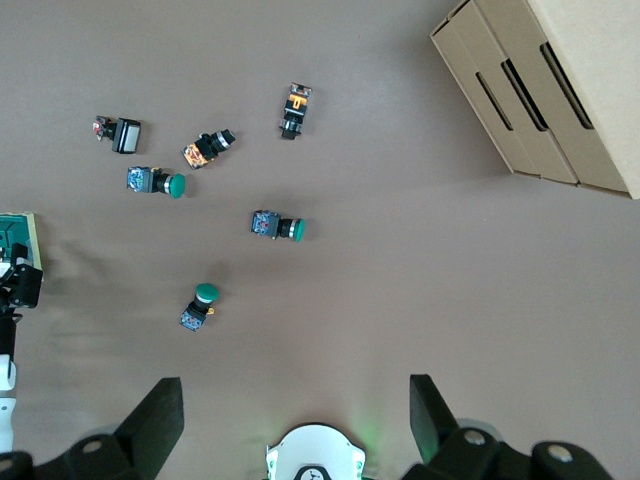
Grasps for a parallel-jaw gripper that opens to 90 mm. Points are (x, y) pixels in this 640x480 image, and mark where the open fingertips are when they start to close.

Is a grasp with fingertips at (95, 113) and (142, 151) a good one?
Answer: Yes

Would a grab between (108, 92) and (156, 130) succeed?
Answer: No

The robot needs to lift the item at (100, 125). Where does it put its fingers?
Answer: [[115, 111], [121, 159]]

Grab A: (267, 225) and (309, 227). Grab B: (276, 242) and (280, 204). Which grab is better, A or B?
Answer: B

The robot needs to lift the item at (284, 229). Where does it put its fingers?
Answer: [[275, 241], [283, 207]]

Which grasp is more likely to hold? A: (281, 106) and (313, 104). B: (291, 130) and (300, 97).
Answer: A

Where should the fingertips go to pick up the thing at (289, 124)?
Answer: [[279, 109], [312, 119]]

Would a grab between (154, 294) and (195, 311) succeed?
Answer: No

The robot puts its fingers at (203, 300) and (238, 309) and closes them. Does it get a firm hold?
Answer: No

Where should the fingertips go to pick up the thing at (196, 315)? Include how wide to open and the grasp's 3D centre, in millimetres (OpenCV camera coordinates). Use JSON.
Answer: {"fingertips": [[187, 296], [219, 313]], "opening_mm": 61, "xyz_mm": [-202, 108, 659]}

